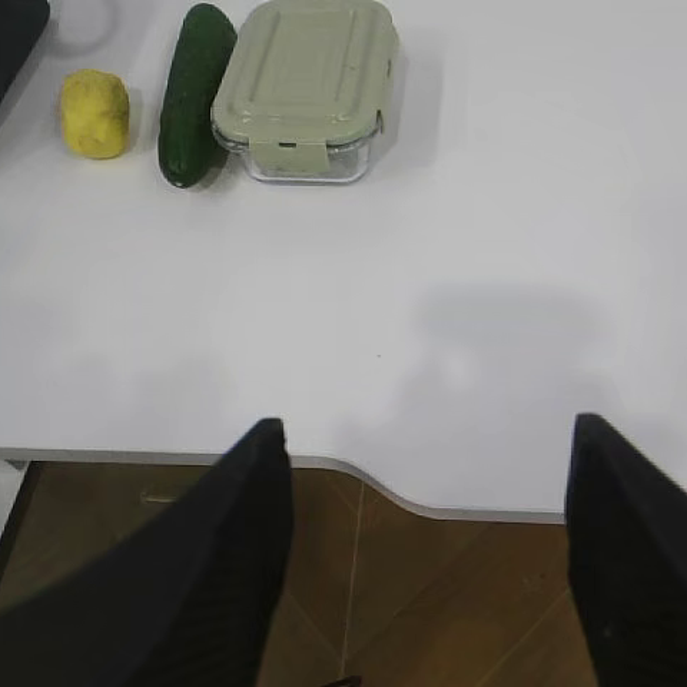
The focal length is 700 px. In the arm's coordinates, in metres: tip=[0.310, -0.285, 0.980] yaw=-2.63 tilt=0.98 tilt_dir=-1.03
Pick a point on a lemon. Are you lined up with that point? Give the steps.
Lemon: pixel (93, 113)
Where the gripper would land if lowered vertically: (440, 640)
Offset right in the image ≈ -0.214 m
Offset up in the image ≈ 0.314 m
Image right, in the arm's axes = (cos(yaw), sin(yaw)) = (cos(-2.63), sin(-2.63)) = (-0.872, -0.490)
Image up, in the arm's axes = (-sin(yaw), cos(yaw)) = (0.490, -0.872)
Move = offset right × image right + offset up × image up = -0.214 × (-0.872, -0.490) + 0.314 × (0.490, -0.872) = (0.340, -0.169) m
Target = tip + move = (0.310, -0.285) + (0.340, -0.169) = (0.650, -0.454) m
Length of the move = √(0.340² + (-0.169)²) = 0.380 m
Lined up (within 0.02 m)? 0.380 ≥ 0.02, so no
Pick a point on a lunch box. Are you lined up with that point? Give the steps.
Lunch box: pixel (309, 86)
Where the gripper would land if lowered vertically: (440, 640)
Offset right in the image ≈ -0.070 m
Offset up in the image ≈ 0.306 m
Image right, in the arm's axes = (cos(yaw), sin(yaw)) = (cos(-2.63), sin(-2.63)) = (-0.872, -0.490)
Image up, in the arm's axes = (-sin(yaw), cos(yaw)) = (0.490, -0.872)
Move = offset right × image right + offset up × image up = -0.070 × (-0.872, -0.490) + 0.306 × (0.490, -0.872) = (0.211, -0.233) m
Target = tip + move = (0.310, -0.285) + (0.211, -0.233) = (0.521, -0.518) m
Length of the move = √(0.211² + (-0.233)²) = 0.314 m
Lined up (within 0.02 m)? 0.314 ≥ 0.02, so no
